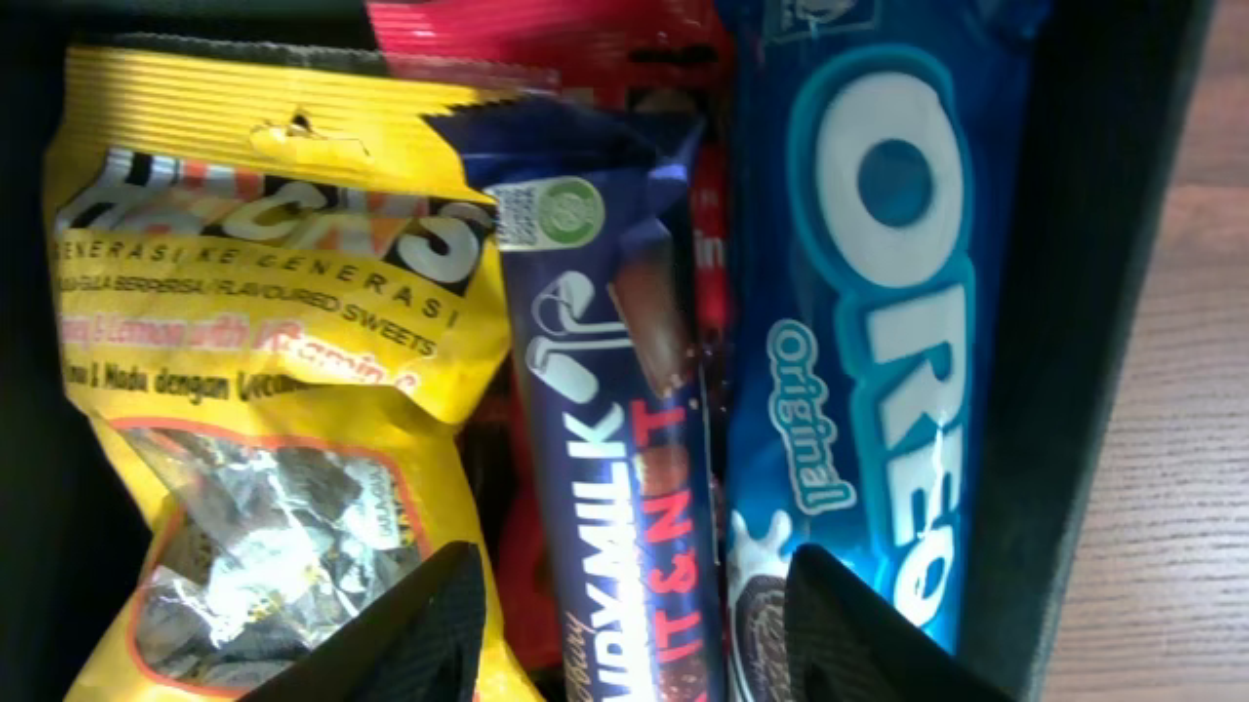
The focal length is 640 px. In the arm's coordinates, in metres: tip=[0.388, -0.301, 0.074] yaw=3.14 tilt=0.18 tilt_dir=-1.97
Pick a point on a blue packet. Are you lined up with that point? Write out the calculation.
Blue packet: at (883, 80)
Spot straight below the gripper: (618, 531)
Offset right in the picture: about 0.036 m
Offset up in the picture: about 0.070 m
Picture right, in the arm's axes = (cos(yaw), sin(yaw)) = (cos(3.14), sin(3.14)) = (-1.000, 0.002)
Picture up, in the arm's axes = (-sin(yaw), cos(yaw)) = (-0.002, -1.000)
Move = offset right * picture right + offset up * picture up = 0.036 * (-1.000, 0.002) + 0.070 * (-0.002, -1.000) = (-0.036, -0.070) m
Goal = tip + move = (0.388, -0.301) + (-0.036, -0.070) = (0.352, -0.371) m
Length of the move = sqrt((-0.036)^2 + (-0.070)^2) = 0.079 m
Lined up (within 0.02 m)? 0.079 >= 0.02, so no
